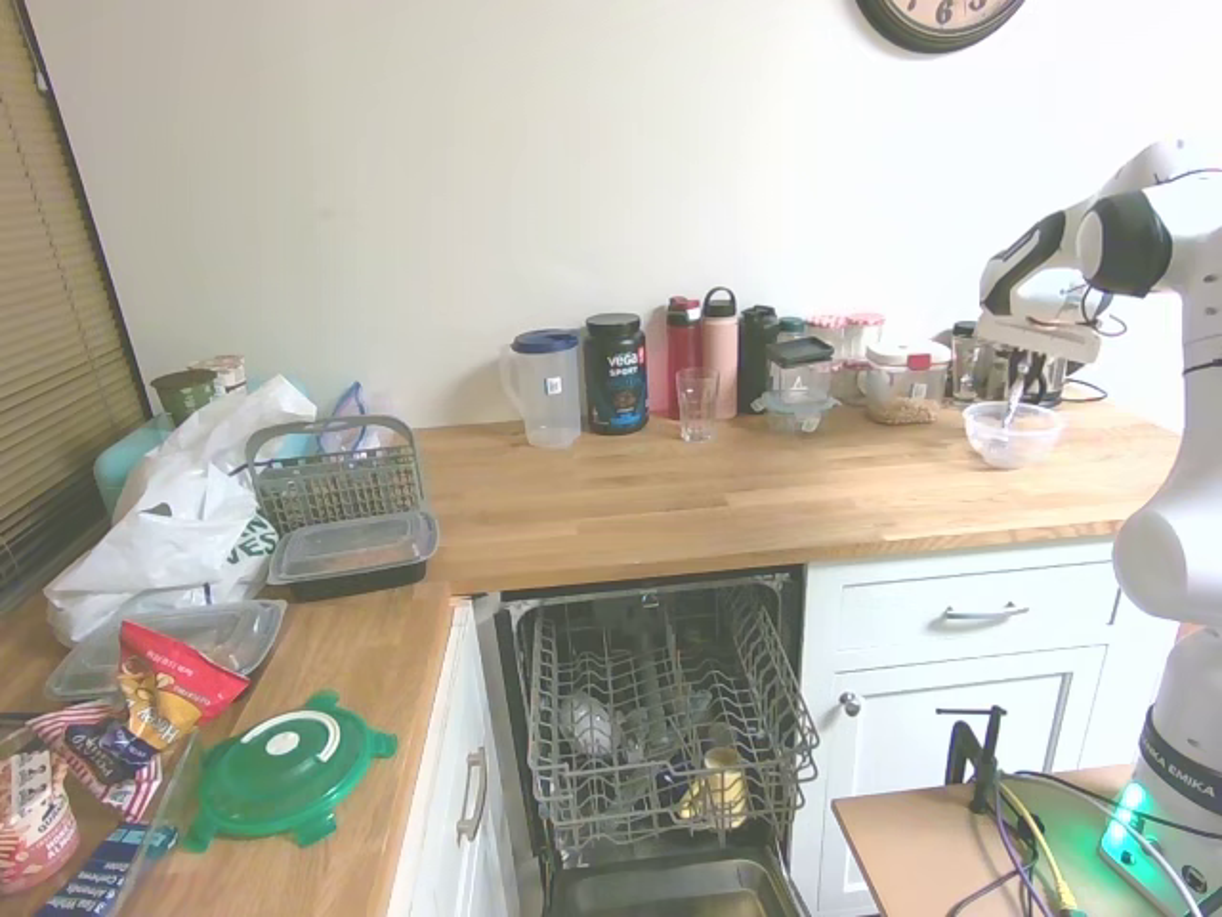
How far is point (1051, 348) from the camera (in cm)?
128.1
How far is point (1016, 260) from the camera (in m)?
1.049
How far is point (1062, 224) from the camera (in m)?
0.953
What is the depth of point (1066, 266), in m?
0.975
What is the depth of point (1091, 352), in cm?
124.9
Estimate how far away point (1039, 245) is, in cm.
98.4
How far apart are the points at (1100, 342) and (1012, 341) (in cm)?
12.9
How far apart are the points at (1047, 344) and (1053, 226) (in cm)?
37.9
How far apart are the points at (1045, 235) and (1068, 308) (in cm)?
18.6
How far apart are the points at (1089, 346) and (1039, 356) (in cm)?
7.9
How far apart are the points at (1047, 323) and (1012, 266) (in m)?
0.231
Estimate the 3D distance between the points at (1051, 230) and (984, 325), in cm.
36.9
